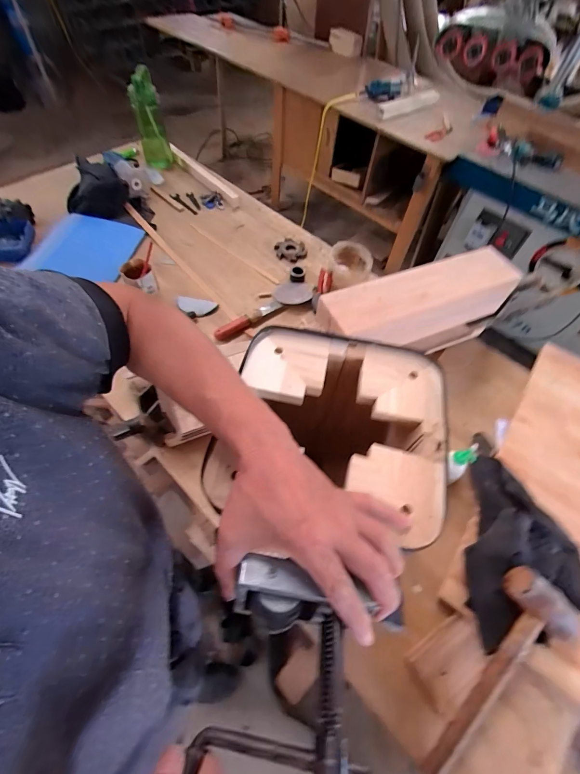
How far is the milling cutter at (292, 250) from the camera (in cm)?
105.2
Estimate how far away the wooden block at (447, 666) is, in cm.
55.9
